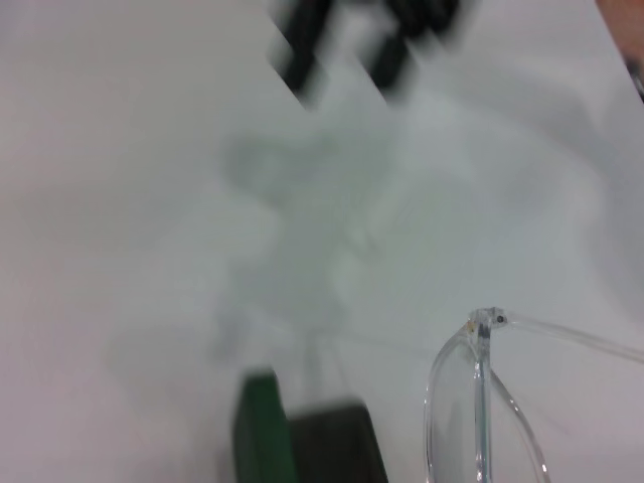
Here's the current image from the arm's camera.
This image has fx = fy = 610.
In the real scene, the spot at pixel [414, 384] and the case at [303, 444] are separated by 8.4 centimeters, point to point.
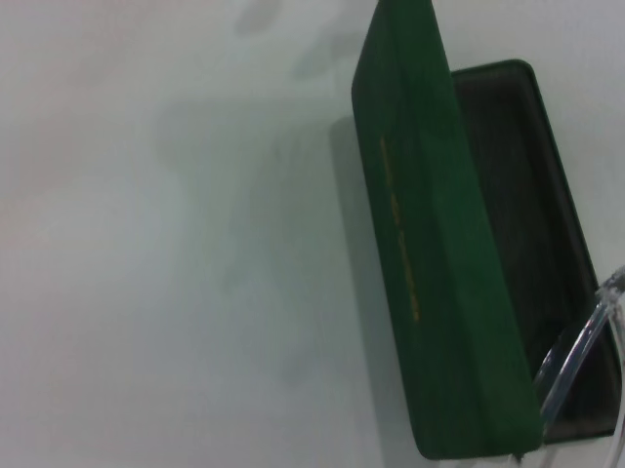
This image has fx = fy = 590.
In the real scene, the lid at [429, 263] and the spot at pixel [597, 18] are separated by 17.3 centimeters, point to point.
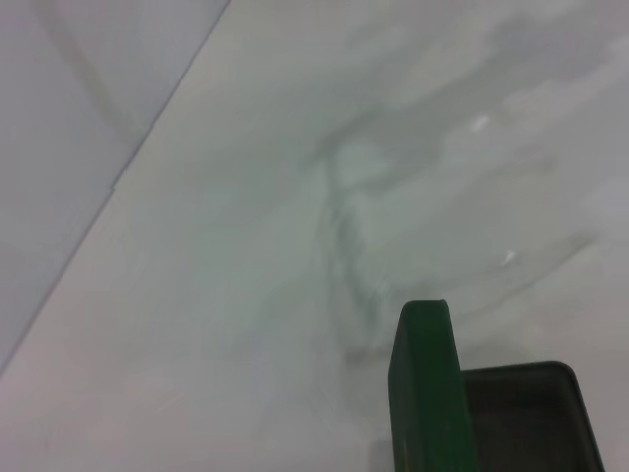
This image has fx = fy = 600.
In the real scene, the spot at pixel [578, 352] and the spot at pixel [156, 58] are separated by 45.7 centimeters, point to point.
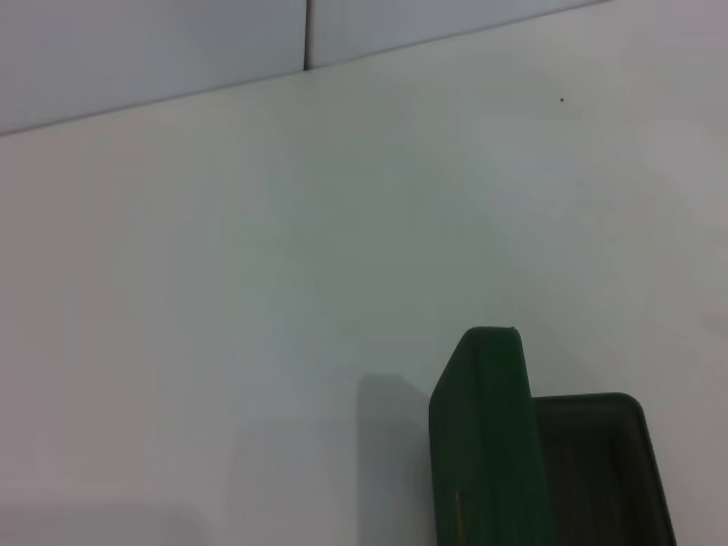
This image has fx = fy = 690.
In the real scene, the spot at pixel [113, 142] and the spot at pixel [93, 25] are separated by 5.8 centimeters, point to point.
